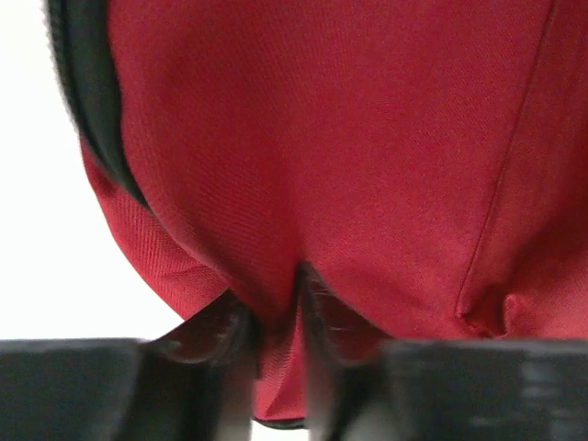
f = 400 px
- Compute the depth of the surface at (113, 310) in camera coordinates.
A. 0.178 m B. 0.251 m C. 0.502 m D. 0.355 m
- A
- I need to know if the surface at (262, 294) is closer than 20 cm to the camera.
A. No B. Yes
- B
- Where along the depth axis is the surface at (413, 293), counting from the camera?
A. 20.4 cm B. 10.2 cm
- A
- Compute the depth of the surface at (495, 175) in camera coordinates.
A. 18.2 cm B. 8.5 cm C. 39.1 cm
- A
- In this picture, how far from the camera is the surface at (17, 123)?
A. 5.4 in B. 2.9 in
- A
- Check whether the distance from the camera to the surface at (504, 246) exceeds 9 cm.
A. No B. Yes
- B
